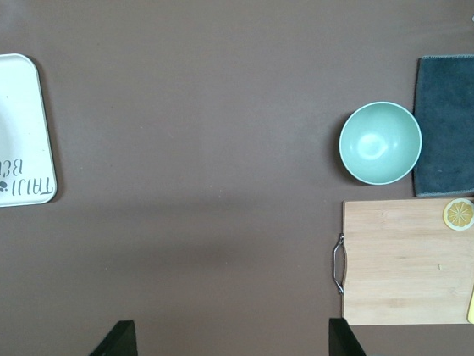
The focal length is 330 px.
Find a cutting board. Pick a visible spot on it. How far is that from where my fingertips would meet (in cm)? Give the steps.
Where the fingertips would meet: pixel (233, 324), depth ≈ 16.4 cm
Cutting board: pixel (411, 266), depth ≈ 59.7 cm
Ahead = object depth − fingertip depth = 59.7 − 16.4 = 43.3 cm
Right of the fingertips ≈ 29.8 cm
Down from the fingertips ≈ 5.4 cm
Total distance = √(ahead² + right² + down²) = √(43.3² + 29.8² + 5.4²) = 52.8 cm
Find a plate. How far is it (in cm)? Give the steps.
Pixel: (19, 175)
Edges: (19, 54), (19, 204)
Size in the image = 204 − 54 = 150 px
Physical size ≈ 26.9 cm
Depth = focal length × physical size / size in the image = 330 × 26.9 / 150 = 59.2 cm
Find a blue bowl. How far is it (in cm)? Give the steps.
Pixel: (382, 137)
Edges: (339, 143), (421, 143)
Size in the image = 421 − 339 = 82 px
Physical size ≈ 13.0 cm
Depth = focal length × physical size / size in the image = 330 × 13.0 / 82 = 52.3 cm
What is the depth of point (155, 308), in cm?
63.5
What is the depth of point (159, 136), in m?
0.589
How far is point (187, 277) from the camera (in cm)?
62.4
